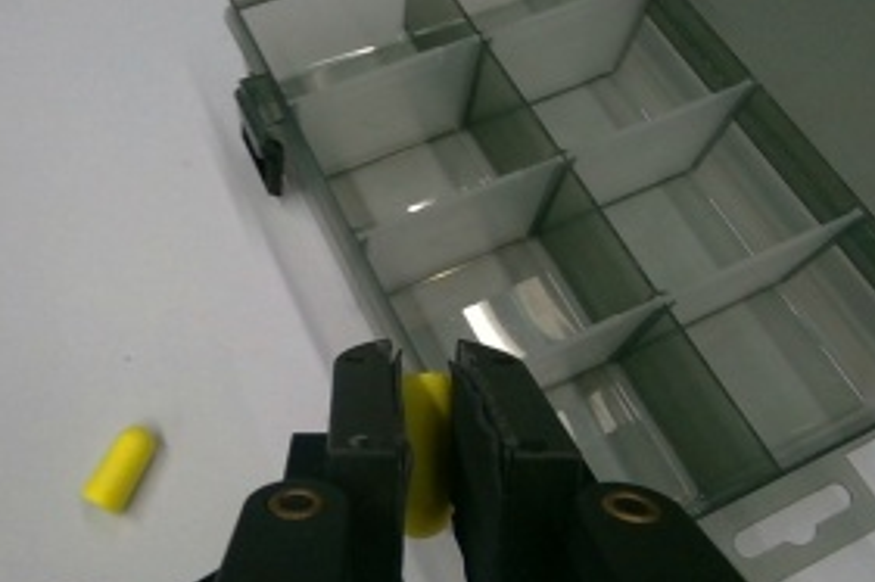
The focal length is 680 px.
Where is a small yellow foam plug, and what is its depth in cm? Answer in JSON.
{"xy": [110, 490], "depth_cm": 18.4}
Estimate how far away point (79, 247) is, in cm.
22.6
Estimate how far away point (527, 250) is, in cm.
22.0
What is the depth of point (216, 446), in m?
0.199
